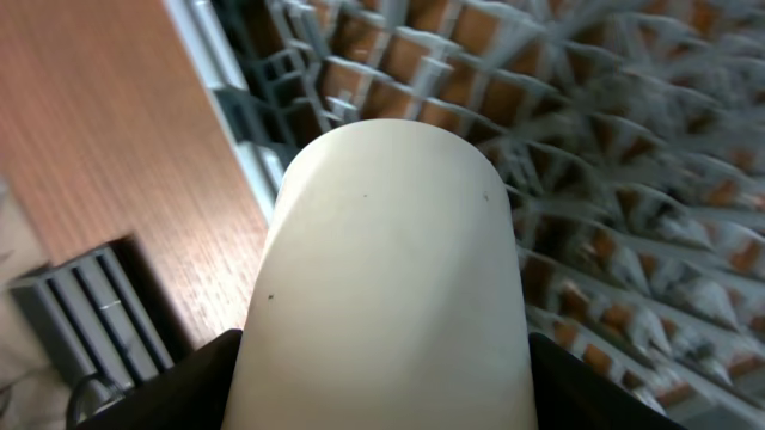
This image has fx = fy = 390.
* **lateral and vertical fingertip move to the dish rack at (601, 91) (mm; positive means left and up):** (-158, +30)
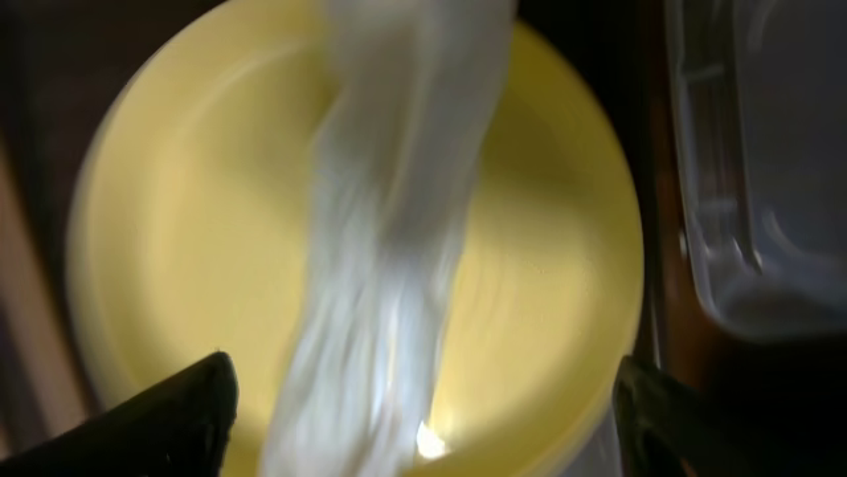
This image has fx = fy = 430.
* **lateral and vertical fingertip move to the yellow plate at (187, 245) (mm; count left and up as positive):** (+87, +1)
